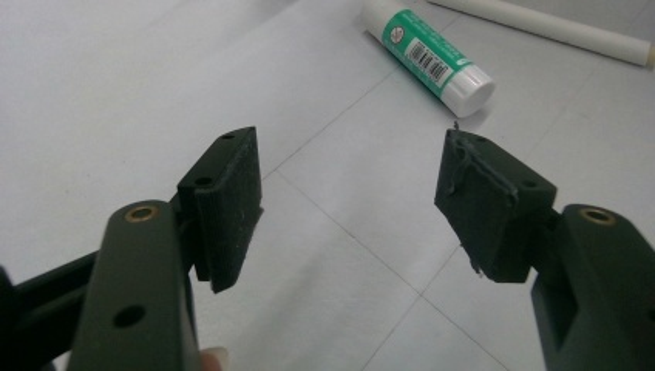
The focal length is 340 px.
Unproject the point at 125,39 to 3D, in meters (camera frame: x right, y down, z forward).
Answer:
(-0.140, -0.102, 0.231)

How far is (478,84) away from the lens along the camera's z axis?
0.559ft

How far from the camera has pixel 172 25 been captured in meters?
0.238

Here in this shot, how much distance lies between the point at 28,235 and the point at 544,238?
0.685 feet

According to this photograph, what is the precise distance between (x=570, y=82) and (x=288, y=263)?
199mm

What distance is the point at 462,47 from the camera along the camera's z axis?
0.219 m

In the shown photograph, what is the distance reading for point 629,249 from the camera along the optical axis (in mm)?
63

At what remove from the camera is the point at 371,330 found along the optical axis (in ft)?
0.445

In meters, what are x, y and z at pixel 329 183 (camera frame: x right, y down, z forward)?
(0.001, -0.001, 0.171)

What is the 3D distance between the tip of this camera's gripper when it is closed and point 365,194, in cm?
6.1

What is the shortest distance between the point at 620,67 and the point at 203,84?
25.9 centimetres

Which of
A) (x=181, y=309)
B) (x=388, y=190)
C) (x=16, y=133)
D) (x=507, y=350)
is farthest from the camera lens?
(x=16, y=133)

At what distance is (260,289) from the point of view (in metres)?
0.144

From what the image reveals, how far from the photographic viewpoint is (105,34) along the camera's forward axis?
0.768 feet

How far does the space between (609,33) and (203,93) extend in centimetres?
25.2

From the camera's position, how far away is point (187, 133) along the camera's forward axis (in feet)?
0.617

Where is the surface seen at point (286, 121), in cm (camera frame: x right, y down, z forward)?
(-2.3, -3.7, 19.1)

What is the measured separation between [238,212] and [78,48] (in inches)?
8.80

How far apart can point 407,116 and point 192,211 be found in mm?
143

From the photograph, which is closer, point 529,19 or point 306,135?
point 306,135

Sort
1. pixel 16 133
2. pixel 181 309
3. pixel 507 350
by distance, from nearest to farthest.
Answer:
pixel 181 309 → pixel 507 350 → pixel 16 133

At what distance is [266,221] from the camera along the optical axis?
160mm

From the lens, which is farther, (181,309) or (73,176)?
(73,176)

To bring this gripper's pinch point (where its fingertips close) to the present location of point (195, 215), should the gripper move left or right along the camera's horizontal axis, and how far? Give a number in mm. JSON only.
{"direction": "left", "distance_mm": 36}

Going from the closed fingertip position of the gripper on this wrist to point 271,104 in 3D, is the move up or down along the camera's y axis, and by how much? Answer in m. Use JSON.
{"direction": "up", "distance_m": 0.043}

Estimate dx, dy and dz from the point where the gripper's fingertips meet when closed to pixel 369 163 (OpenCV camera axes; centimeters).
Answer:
(1.8, -0.7, 6.9)

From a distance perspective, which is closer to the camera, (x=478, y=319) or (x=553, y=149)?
(x=478, y=319)
